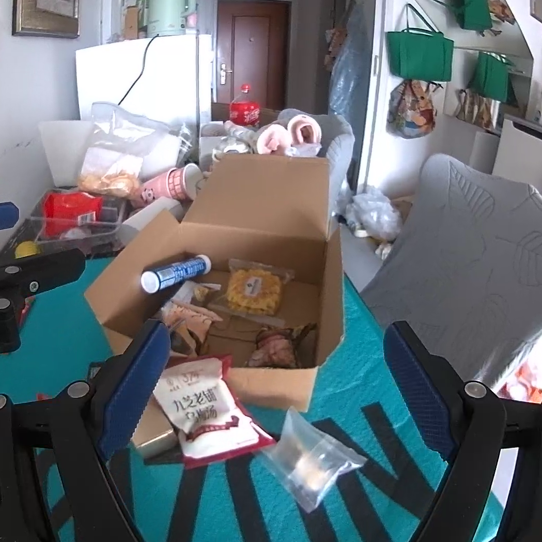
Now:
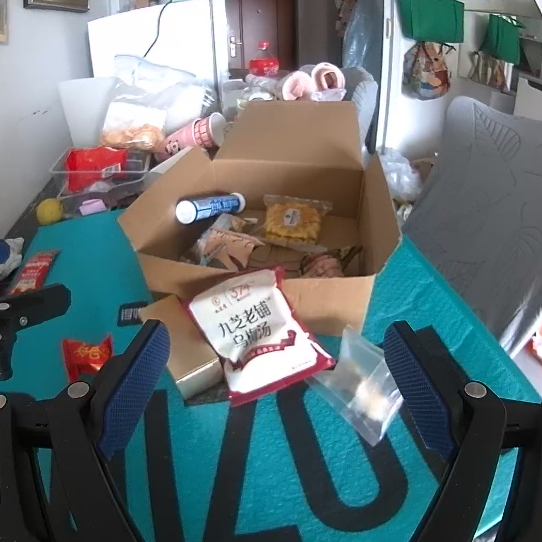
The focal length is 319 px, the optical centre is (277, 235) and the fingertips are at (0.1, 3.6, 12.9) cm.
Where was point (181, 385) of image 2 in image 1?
[140, 449]
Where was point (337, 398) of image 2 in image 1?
[278, 469]
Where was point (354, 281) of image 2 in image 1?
[298, 372]
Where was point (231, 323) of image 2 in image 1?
[183, 401]
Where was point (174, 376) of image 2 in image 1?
[135, 443]
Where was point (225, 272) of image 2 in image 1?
[178, 356]
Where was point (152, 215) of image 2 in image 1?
[117, 286]
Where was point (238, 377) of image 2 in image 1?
[190, 446]
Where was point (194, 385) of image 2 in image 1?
[152, 449]
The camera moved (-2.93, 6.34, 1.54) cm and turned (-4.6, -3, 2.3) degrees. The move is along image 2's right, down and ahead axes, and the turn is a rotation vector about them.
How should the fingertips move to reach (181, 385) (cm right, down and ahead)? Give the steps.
Same point in image 1: (140, 449)
Lens distortion: too large to triangulate
Estimated depth ≈ 24.1 cm
Right of the camera ≈ -8.2 cm
Down from the camera ≈ 12.7 cm
From the fingertips = (right, down, depth) − fingertips = (-8.2, 12.7, 24.1) − (0.1, 3.6, 12.9) = (-8.3, 9.1, 11.2) cm
Would closing now pinch that exact spot? no
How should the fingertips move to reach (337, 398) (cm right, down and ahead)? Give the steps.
Same point in image 1: (278, 469)
Lens distortion: too large to triangulate
Estimated depth ≈ 25.0 cm
Right of the camera ≈ 5.2 cm
Down from the camera ≈ 14.3 cm
From the fingertips = (right, down, depth) − fingertips = (5.2, 14.3, 25.0) − (0.1, 3.6, 12.9) = (5.1, 10.7, 12.1) cm
Would closing now pinch that exact spot? no
